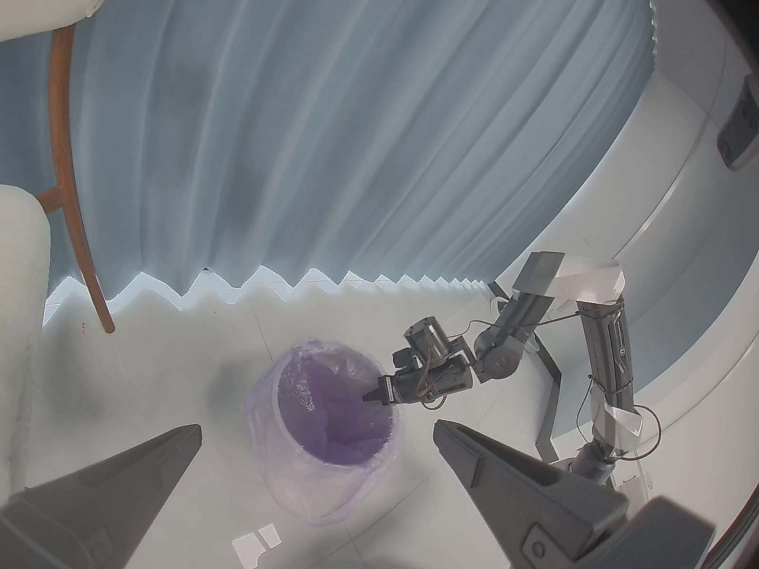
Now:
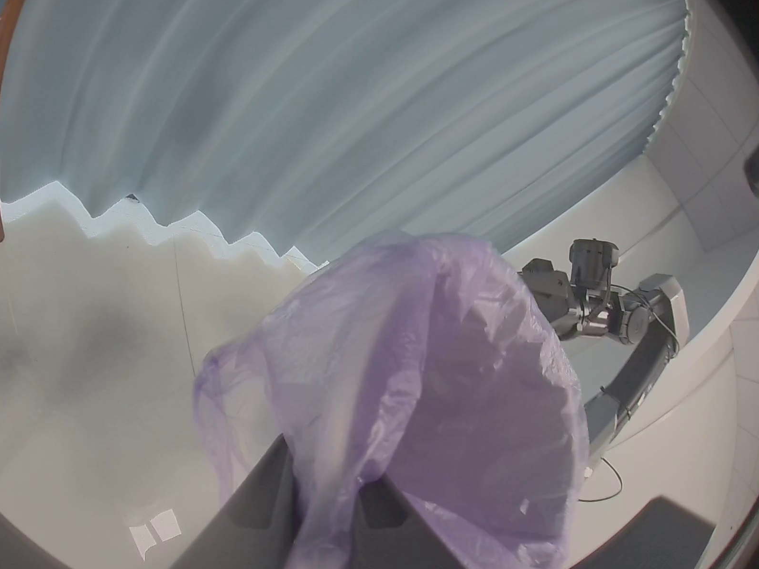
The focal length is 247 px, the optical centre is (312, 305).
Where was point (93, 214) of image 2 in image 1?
[181, 293]
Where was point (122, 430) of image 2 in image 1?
[240, 451]
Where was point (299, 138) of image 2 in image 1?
[328, 189]
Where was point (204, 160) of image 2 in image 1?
[258, 233]
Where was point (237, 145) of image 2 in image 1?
[279, 208]
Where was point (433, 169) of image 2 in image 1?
[454, 169]
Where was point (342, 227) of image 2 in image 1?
[386, 244]
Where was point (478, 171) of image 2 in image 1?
[499, 154]
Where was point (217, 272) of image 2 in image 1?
[289, 312]
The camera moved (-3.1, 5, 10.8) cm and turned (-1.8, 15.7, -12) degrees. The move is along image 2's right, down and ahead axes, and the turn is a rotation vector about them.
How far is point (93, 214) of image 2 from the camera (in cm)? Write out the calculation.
Match in image 1: (181, 293)
Lens distortion: too large to triangulate
Depth ~ 40.0 cm
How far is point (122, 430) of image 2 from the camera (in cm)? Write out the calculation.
Match in image 1: (240, 451)
Lens distortion: too large to triangulate
Depth ~ 31.7 cm
